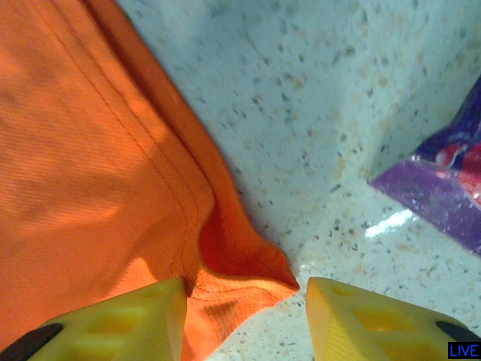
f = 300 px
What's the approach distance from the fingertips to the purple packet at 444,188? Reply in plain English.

The purple packet at 444,188: 10 mm.

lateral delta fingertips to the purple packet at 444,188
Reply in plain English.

It comes to 59 mm to the right.

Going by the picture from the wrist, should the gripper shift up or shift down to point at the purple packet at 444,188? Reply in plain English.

Up.

